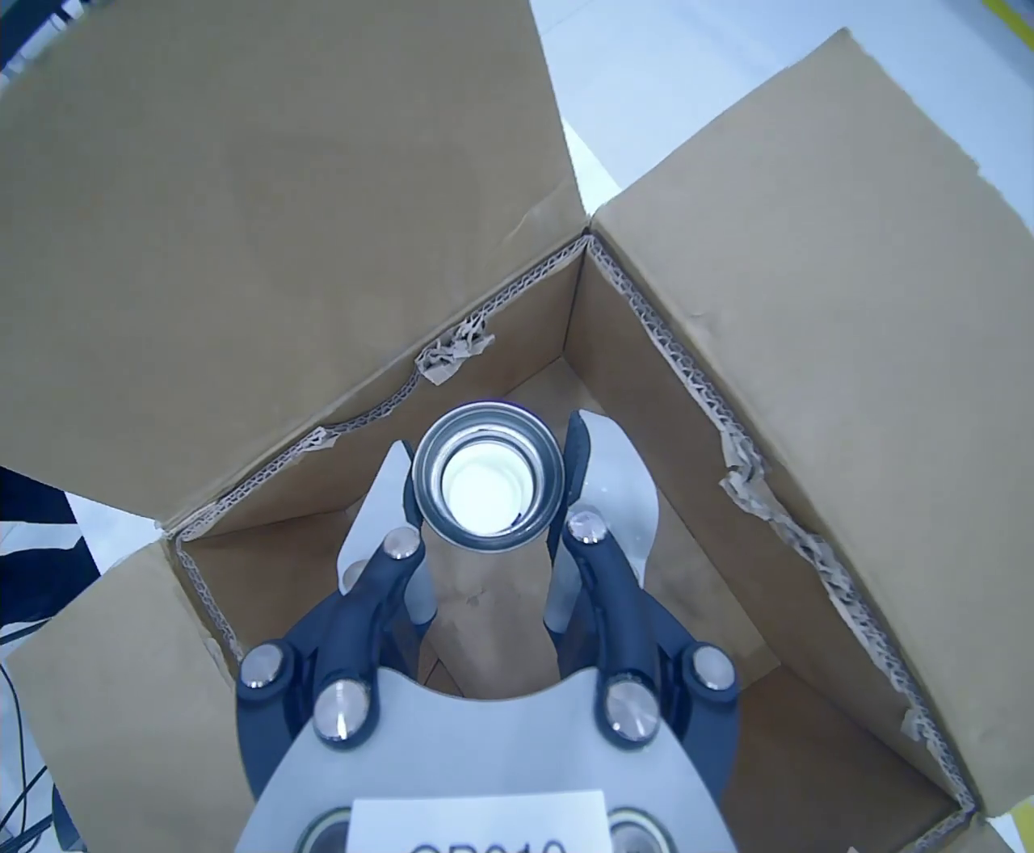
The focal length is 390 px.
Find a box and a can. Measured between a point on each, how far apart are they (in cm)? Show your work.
Box: at (285, 235), depth ≈ 11.2 cm
Can: at (489, 463), depth ≈ 10.0 cm
Gap in the image plane ≈ 9.0 cm
Depth gap = 11.2 - 10.0 = 1.2 cm
Total distance = sqrt(gap in the image plane^2 + depth gap^2) = sqrt(9.0^2 + 1.2^2) = 9.1 cm
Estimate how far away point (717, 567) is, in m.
0.27
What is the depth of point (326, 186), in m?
0.11
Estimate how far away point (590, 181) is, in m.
0.33
